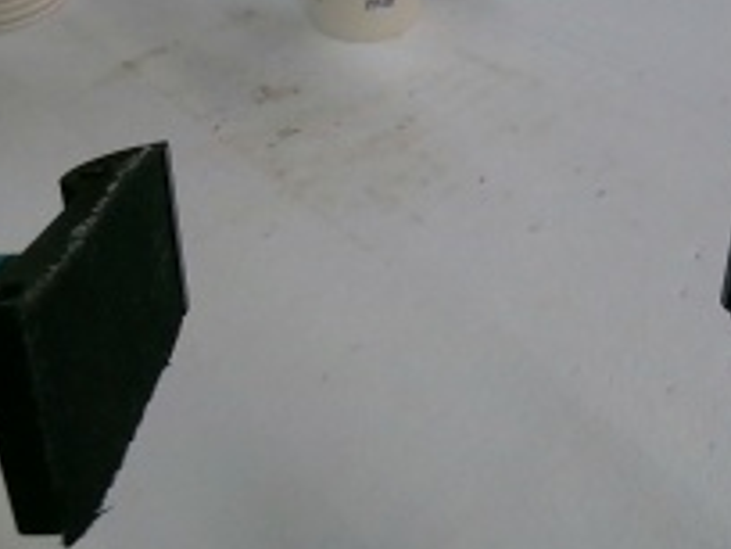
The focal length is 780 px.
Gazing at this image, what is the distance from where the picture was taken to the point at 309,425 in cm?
22.4

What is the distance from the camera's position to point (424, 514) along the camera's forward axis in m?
0.20

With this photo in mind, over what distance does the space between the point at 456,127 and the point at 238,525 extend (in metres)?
0.18

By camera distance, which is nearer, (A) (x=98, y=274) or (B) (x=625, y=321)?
(A) (x=98, y=274)

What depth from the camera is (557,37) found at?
366 millimetres

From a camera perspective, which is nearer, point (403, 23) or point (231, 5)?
point (403, 23)

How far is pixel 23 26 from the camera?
392 mm

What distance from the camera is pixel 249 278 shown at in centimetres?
26.5

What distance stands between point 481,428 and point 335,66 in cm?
19.9

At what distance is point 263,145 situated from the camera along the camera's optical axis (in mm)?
315

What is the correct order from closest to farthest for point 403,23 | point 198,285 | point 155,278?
1. point 155,278
2. point 198,285
3. point 403,23

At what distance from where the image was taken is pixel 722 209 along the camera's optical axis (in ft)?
0.91

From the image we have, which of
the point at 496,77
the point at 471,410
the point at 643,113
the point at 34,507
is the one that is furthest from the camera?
the point at 496,77

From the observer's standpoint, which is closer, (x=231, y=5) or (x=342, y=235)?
(x=342, y=235)

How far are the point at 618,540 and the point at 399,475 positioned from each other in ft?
0.19

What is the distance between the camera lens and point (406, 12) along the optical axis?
36.8cm

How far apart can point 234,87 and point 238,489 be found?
19.5 centimetres

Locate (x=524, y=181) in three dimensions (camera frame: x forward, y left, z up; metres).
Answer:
(0.293, -0.061, 0.036)

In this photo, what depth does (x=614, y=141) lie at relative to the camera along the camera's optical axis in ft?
1.01

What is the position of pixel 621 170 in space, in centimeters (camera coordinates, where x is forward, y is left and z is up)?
(29.5, -9.9, 4.0)

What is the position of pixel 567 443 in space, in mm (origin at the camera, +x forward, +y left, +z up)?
(216, -56, -46)

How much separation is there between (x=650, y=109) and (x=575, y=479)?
0.18 metres

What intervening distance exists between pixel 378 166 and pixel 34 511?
238 mm
